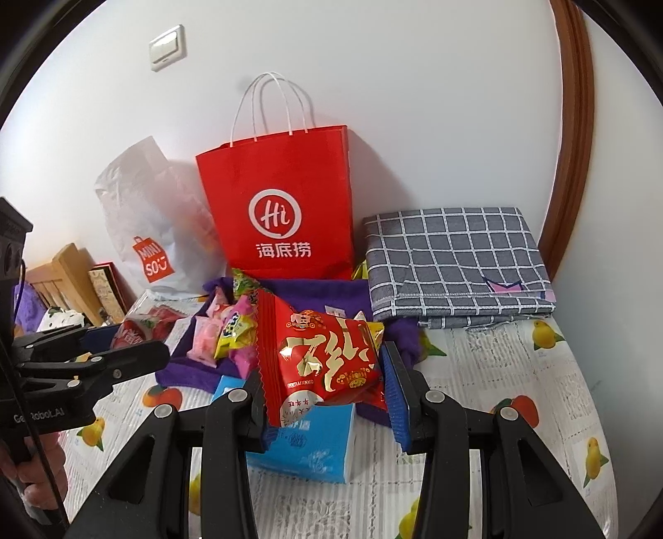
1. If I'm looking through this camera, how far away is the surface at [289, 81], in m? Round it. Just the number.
0.33
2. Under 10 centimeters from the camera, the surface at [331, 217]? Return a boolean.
False
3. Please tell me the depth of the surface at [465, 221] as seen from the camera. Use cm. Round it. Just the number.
44
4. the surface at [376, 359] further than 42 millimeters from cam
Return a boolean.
True
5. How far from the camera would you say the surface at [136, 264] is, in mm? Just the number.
419
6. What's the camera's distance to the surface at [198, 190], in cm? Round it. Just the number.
45
